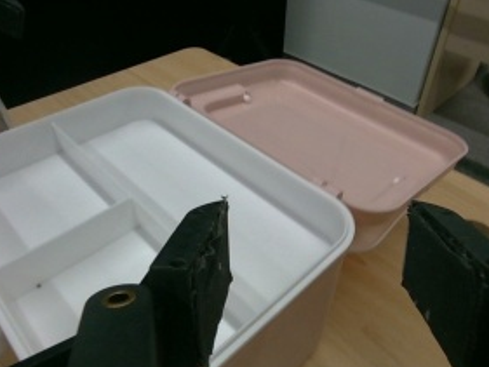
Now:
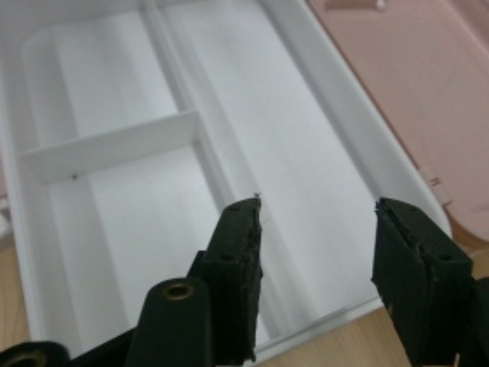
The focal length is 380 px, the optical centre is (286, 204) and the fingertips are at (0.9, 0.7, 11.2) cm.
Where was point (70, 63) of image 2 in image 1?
[7, 203]
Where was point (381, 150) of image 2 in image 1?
[283, 180]
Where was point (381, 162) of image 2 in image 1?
[289, 192]
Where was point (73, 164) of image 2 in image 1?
[35, 272]
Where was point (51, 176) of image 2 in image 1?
[17, 291]
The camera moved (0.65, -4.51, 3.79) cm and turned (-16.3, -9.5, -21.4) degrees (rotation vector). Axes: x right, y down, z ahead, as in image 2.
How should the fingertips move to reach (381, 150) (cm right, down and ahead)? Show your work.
Same point in image 1: (283, 180)
Lens distortion: small
With the camera's turn undone = (283, 180) rotated by (16.3, 9.5, 21.4) degrees = (378, 80)
Shift in y = 80 - 150 = -70 px
Pixels from centre = 80 - 204 = -124 px
Depth = (focal length * move down - pixels from centre * move ahead) / shift = (380 * (-4.51) - (-124) * 3.79) / (-70) = (-1713.8 - (-469.96)) / (-70) = -1243.84 / (-70) = 17.8 cm
Right of the camera = (x - centre x) * depth / focal length = (381 - 286) * 17.8 / 380 = 4.5 cm
Down from the camera = (y - centre y) * depth / focal length = (150 - 204) * 17.8 / 380 = -2.5 cm
From the fingertips = (right, down, depth) - fingertips = (4.5, -2.5, 17.8) - (0.9, 0.7, 11.2) = (3.6, -3.2, 6.6) cm
Between the fingers? no
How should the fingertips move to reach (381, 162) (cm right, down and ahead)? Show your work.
Same point in image 1: (289, 192)
Lens distortion: small
With the camera's turn undone = (289, 192) rotated by (16.3, 9.5, 21.4) degrees = (379, 95)
Shift in y = 95 - 162 = -67 px
Pixels from centre = 95 - 204 = -109 px
Depth = (focal length * move down - pixels from centre * move ahead) / shift = (380 * (-4.51) - (-109) * 3.79) / (-67) = (-1713.8 - (-413.11)) / (-67) = -1300.69 / (-67) = 19.4 cm
Right of the camera = (x - centre x) * depth / focal length = (381 - 286) * 19.4 / 380 = 4.8 cm
Down from the camera = (y - centre y) * depth / focal length = (162 - 204) * 19.4 / 380 = -2.1 cm
From the fingertips = (right, down, depth) - fingertips = (4.8, -2.1, 19.4) - (0.9, 0.7, 11.2) = (3.9, -2.8, 8.2) cm
Between the fingers? no
